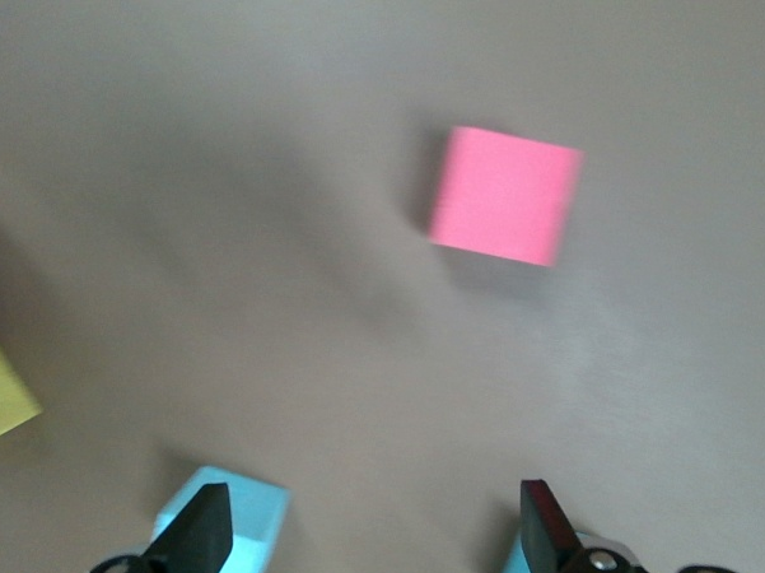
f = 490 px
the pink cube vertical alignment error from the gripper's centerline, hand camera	11.1 cm up.
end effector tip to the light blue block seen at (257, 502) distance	18.7 cm.
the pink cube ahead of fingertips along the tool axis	9.7 cm.
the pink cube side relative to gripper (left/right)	Right.
